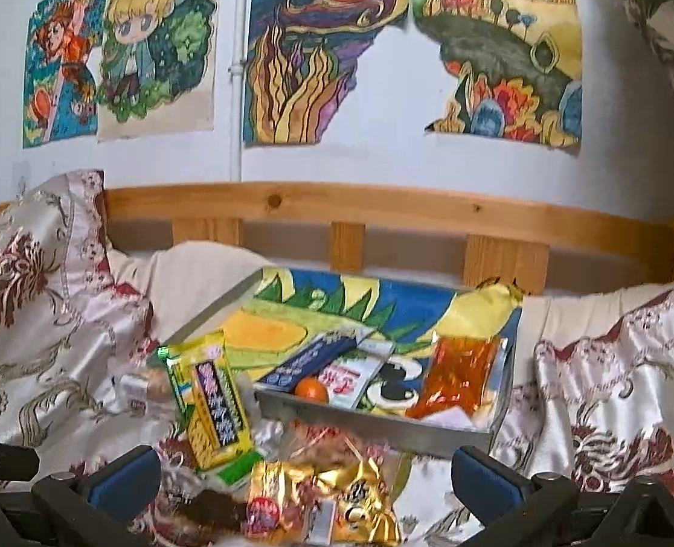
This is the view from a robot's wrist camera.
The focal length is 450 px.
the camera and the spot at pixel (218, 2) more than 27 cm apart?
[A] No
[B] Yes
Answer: [B] Yes
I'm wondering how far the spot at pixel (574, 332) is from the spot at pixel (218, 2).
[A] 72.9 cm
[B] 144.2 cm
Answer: [A] 72.9 cm
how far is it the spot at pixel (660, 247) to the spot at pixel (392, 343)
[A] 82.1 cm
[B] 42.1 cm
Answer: [B] 42.1 cm
